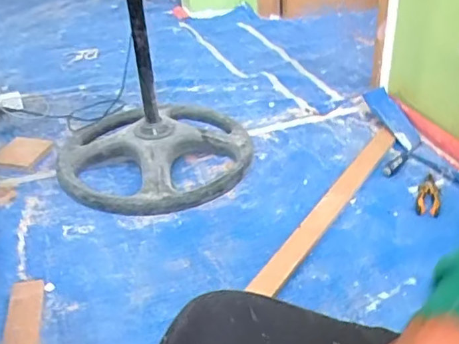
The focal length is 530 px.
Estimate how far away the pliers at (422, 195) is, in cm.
123.5
